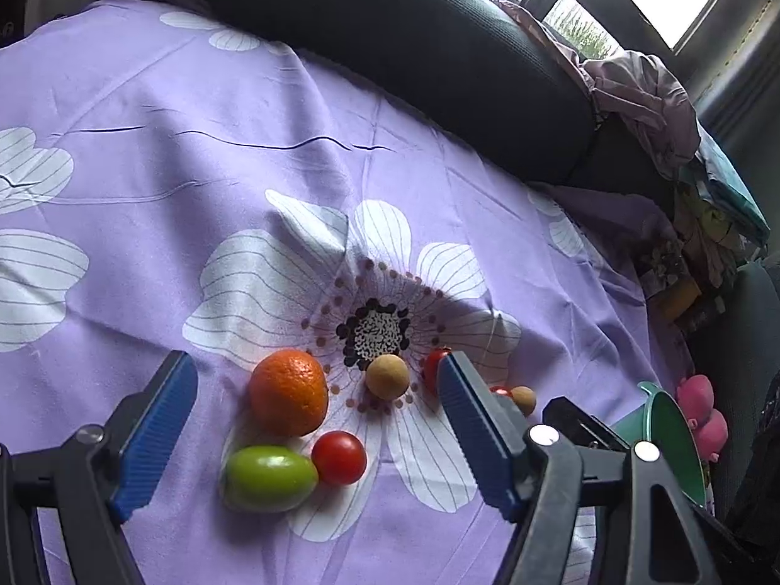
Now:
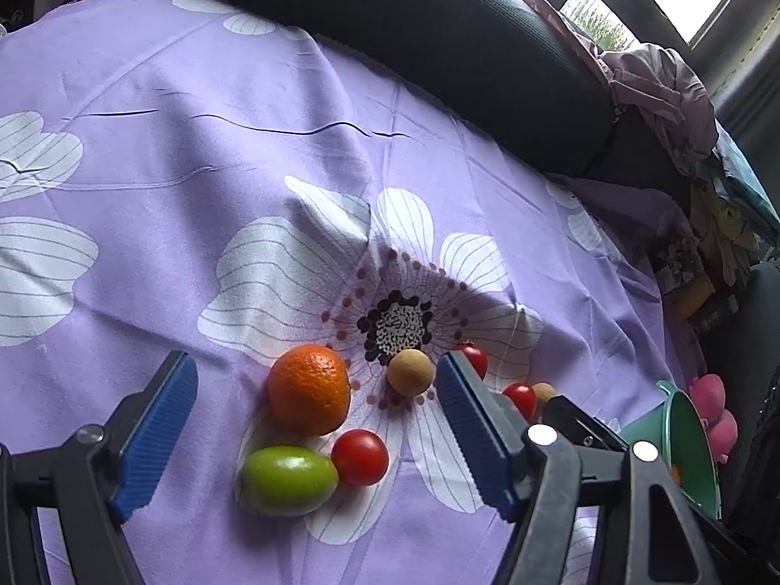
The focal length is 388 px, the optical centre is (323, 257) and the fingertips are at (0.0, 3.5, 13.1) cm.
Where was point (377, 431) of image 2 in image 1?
[356, 433]
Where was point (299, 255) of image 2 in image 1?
[280, 265]
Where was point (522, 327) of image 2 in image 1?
[499, 332]
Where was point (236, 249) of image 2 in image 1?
[218, 260]
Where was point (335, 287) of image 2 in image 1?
[314, 295]
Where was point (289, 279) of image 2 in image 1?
[269, 288]
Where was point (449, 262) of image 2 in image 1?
[425, 270]
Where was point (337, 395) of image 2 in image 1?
[314, 397]
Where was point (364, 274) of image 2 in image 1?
[342, 283]
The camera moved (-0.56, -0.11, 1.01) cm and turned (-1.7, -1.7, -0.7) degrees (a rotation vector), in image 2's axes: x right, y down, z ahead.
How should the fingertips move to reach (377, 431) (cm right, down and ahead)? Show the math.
Match in image 1: (356, 433)
Lens distortion: too large to triangulate
Estimated depth ≈ 18.8 cm
Right of the camera ≈ 2.8 cm
Down from the camera ≈ 9.2 cm
Offset = (right, down, depth) − fingertips = (2.8, 9.2, 18.8) − (0.0, 3.5, 13.1) = (2.8, 5.7, 5.7) cm
Between the fingers? no
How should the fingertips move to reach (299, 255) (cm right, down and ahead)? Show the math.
Match in image 1: (280, 265)
Lens distortion: small
With the camera's turn undone = (280, 265) rotated by (1.7, 1.7, 0.7) degrees = (292, 253)
Parallax in x = 292 − 299 = -7 px, too small to triangulate
Estimated depth ≈ 20.7 cm
Right of the camera = (x − centre x) × depth / focal length = (299 − 323) × 20.7 / 388 = -1.3 cm
Down from the camera = (y − centre y) × depth / focal length = (255 − 257) × 20.7 / 388 = -0.1 cm
Offset = (right, down, depth) − fingertips = (-1.3, -0.1, 20.7) − (0.0, 3.5, 13.1) = (-1.3, -3.6, 7.6) cm
Between the fingers? no
